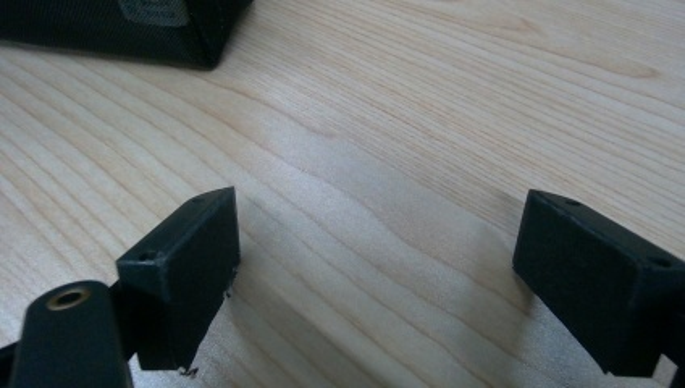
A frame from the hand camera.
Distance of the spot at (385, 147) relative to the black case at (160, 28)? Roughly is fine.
~0.09 m

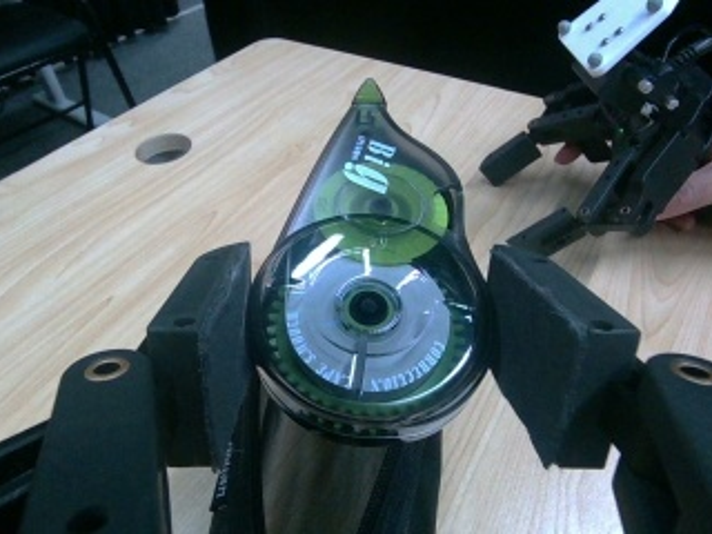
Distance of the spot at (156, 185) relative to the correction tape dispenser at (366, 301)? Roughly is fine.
~0.34 m

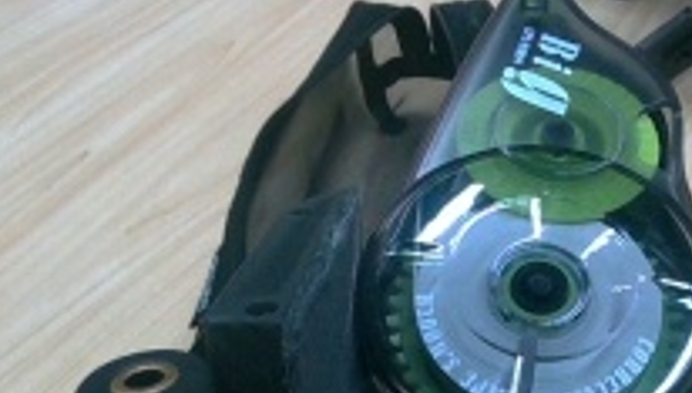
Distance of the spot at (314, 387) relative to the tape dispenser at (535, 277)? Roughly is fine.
~0.03 m

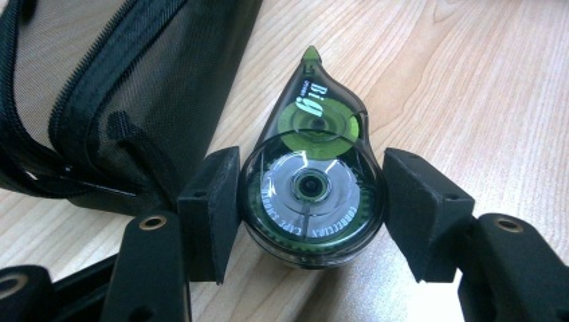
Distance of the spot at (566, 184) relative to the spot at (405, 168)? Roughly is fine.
~0.12 m

